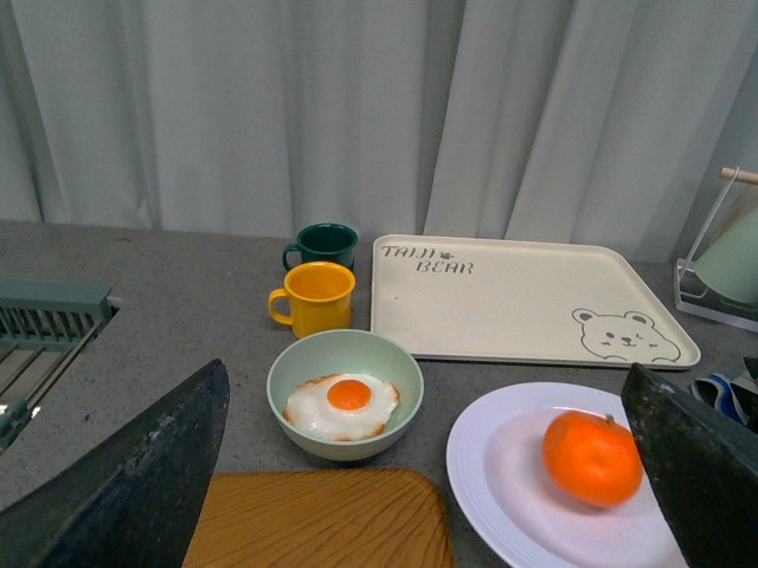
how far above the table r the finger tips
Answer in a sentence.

The drop is 275 millimeters.

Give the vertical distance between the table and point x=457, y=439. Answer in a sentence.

Its height is 36 millimeters.

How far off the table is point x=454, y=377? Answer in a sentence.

Its height is 0 millimeters.

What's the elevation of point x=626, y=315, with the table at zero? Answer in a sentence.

It's 0 millimeters up.

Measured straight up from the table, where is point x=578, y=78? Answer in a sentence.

It's 261 millimeters up.

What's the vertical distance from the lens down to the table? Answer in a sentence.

The camera is at 345 millimeters.

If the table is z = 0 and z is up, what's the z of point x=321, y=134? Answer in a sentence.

It's 165 millimeters up.

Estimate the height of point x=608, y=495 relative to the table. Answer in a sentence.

Its height is 48 millimeters.

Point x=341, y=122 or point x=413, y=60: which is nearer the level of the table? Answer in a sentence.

Point x=341, y=122 is lower.

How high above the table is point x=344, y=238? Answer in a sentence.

It's 64 millimeters up.

